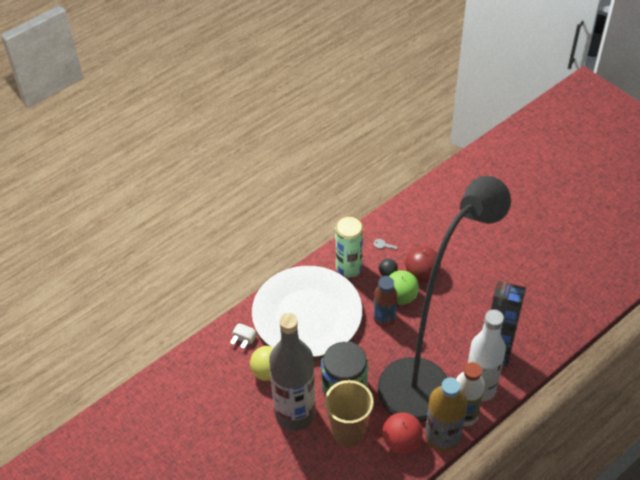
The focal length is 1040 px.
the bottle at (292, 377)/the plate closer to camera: The bottle
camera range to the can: 2.0 m
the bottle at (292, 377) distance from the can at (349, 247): 0.4 m
